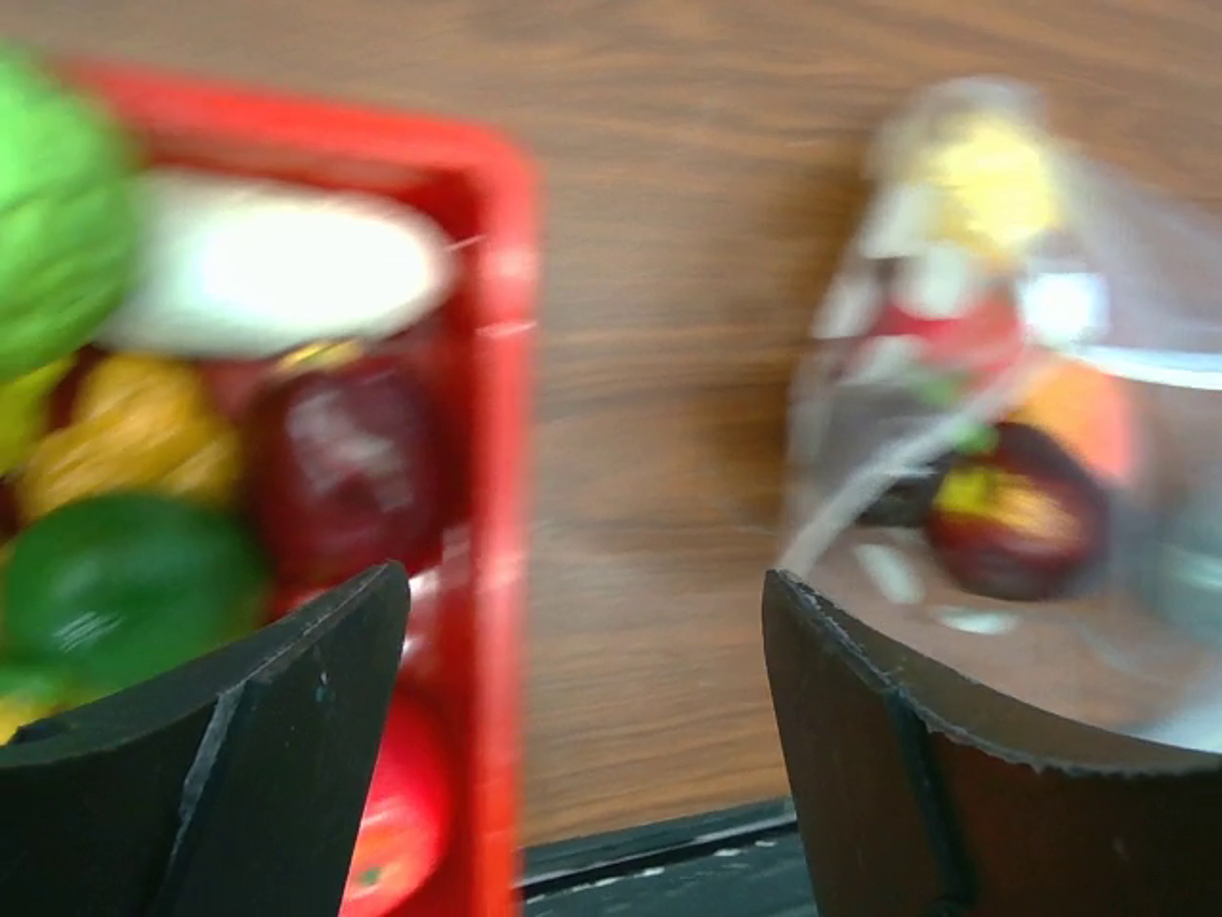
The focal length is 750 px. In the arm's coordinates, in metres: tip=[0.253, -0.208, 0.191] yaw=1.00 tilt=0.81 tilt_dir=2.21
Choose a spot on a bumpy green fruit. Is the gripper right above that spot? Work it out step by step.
Bumpy green fruit: at (69, 220)
Spot straight below the gripper: (486, 512)
Offset right in the picture: about -0.099 m
Offset up in the picture: about 0.076 m
Picture right, in the arm's axes = (cos(yaw), sin(yaw)) = (cos(1.00), sin(1.00)) = (0.540, 0.841)
Picture up, in the arm's axes = (-sin(yaw), cos(yaw)) = (-0.841, 0.540)
Move = offset right * picture right + offset up * picture up = -0.099 * (0.540, 0.841) + 0.076 * (-0.841, 0.540) = (-0.117, -0.042) m
Target = tip + move = (0.253, -0.208) + (-0.117, -0.042) = (0.136, -0.250) m
Distance to move = sqrt((-0.117)^2 + (-0.042)^2) = 0.124 m
Lined up (within 0.02 m)? 0.124 >= 0.02, so no
